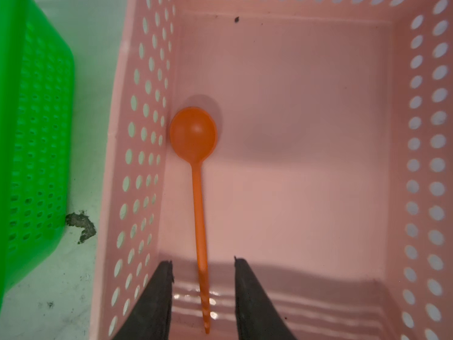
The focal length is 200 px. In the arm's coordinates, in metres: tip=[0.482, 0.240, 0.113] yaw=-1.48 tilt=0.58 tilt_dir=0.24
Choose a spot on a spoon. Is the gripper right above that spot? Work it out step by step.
Spoon: pixel (193, 131)
Where the gripper would land: (207, 226)
Offset right in the image: about -0.011 m
Offset up in the image: about 0.076 m
Image right, in the arm's axes = (cos(yaw), sin(yaw)) = (cos(-1.48), sin(-1.48)) = (0.091, -0.996)
Image up, in the arm's axes = (-sin(yaw), cos(yaw)) = (0.996, 0.091)
Move = offset right * image right + offset up * image up = -0.011 * (0.091, -0.996) + 0.076 * (0.996, 0.091) = (0.075, 0.018) m
New position = tip + move = (0.482, 0.240) + (0.075, 0.018) = (0.557, 0.258) m
Distance to move = sqrt(0.075^2 + 0.018^2) = 0.077 m
Lined up (within 0.02 m)? 0.077 >= 0.02, so no
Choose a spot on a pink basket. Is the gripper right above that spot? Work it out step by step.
Pink basket: pixel (432, 135)
Where the gripper would land: (207, 226)
Offset right in the image: about 0.159 m
Offset up in the image: about 0.067 m
Image right, in the arm's axes = (cos(yaw), sin(yaw)) = (cos(-1.48), sin(-1.48)) = (0.091, -0.996)
Image up, in the arm's axes = (-sin(yaw), cos(yaw)) = (0.996, 0.091)
Move = offset right * image right + offset up * image up = 0.159 * (0.091, -0.996) + 0.067 * (0.996, 0.091) = (0.081, -0.152) m
New position = tip + move = (0.482, 0.240) + (0.081, -0.152) = (0.563, 0.088) m
Distance to move = sqrt(0.081^2 + (-0.152)^2) = 0.172 m
Lined up (within 0.02 m)? 0.172 >= 0.02, so no
